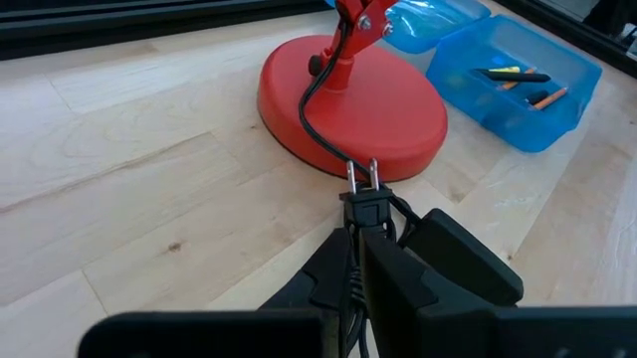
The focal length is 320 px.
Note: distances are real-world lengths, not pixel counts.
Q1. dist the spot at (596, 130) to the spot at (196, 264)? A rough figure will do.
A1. Estimated: 43 cm.

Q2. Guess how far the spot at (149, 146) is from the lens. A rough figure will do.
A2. That's 19 cm.

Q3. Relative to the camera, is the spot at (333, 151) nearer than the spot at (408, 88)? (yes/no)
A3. yes

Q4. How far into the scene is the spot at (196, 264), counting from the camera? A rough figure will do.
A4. I'd say 15 cm.

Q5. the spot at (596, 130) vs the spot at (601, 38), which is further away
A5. The spot at (601, 38) sits farther back.

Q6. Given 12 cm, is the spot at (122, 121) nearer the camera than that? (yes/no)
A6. no

